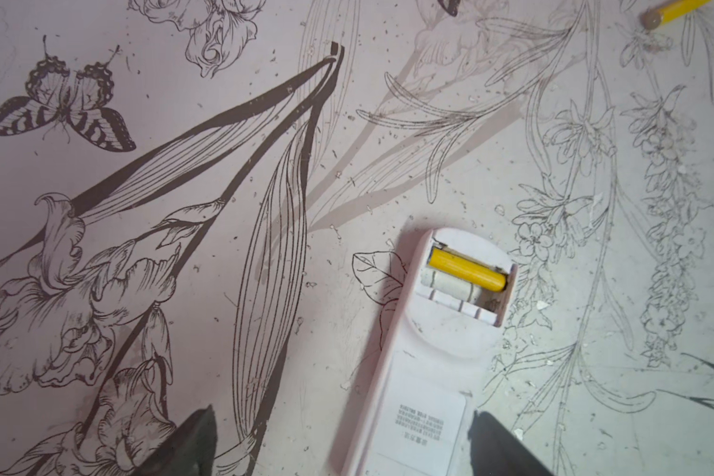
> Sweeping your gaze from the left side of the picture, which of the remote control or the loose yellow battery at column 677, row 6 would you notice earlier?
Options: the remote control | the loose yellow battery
the remote control
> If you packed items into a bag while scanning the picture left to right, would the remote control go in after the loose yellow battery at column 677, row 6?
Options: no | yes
no
